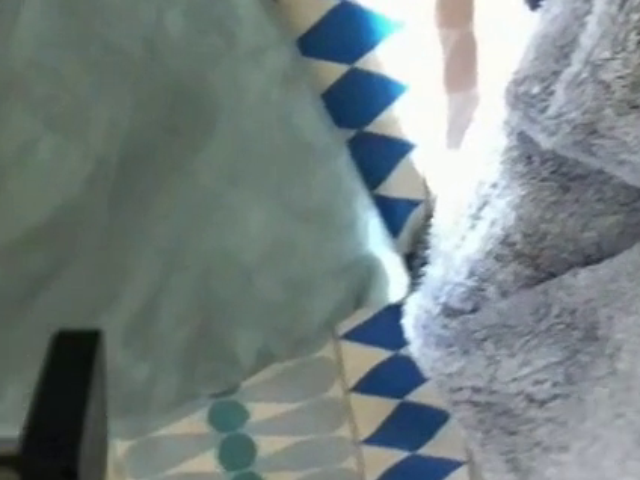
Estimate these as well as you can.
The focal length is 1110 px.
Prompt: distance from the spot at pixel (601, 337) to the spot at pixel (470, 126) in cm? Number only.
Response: 8.9

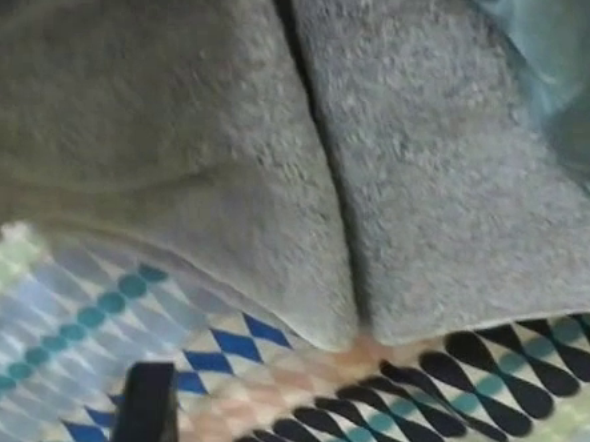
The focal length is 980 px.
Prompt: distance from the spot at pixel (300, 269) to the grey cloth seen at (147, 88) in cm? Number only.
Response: 12.2

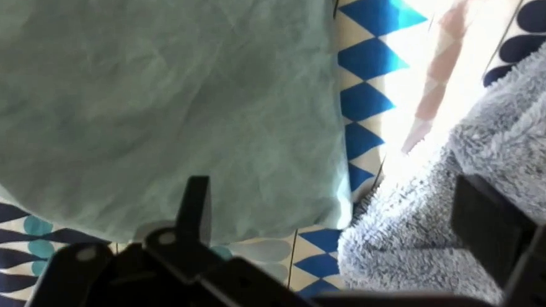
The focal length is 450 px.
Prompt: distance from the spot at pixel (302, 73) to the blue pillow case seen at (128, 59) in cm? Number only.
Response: 8.4

